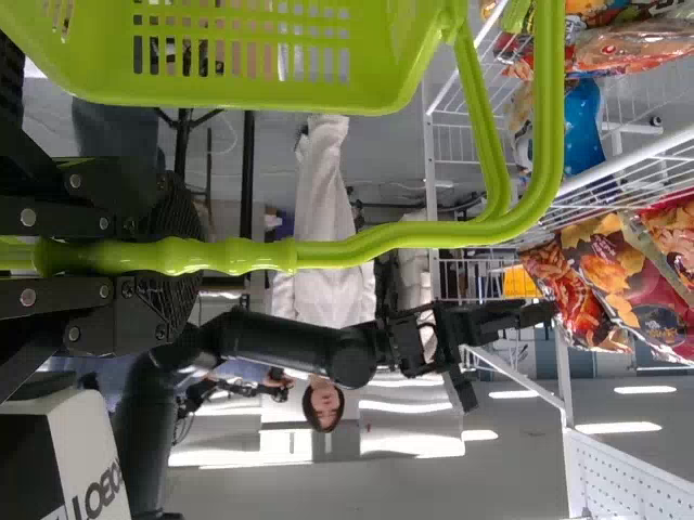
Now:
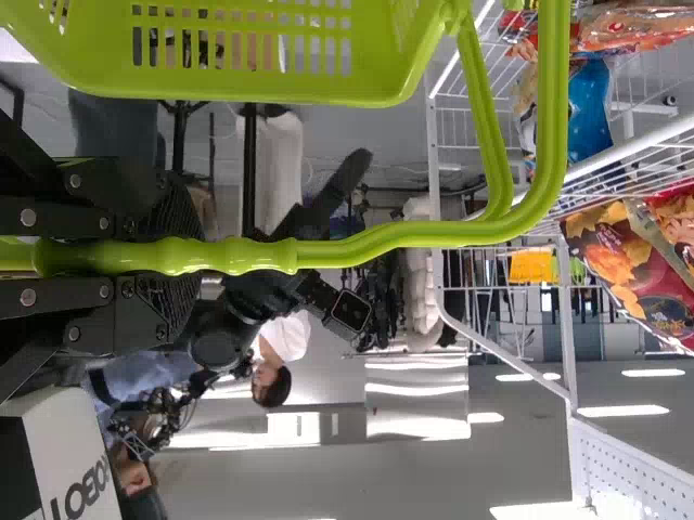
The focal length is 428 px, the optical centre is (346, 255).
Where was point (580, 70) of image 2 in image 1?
[573, 90]
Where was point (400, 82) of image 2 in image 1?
moved
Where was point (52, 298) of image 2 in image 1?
on the gripper
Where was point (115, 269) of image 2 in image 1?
on the gripper
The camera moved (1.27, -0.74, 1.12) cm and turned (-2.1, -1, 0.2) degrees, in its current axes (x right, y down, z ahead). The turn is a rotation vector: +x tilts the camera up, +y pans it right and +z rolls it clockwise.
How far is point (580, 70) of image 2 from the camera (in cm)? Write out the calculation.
Match in image 1: (573, 90)
Lens distortion: small
With the camera's turn undone = (573, 90) rotated by (2.1, 1, -0.2) degrees = (586, 69)
Shift in x = 586 - 580 = 6 px, too small to triangulate
Estimated depth ~ 51.7 cm
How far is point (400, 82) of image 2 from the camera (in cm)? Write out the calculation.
Match in image 1: it moved, so can't triangulate
Estimated depth ~ 30.8 cm
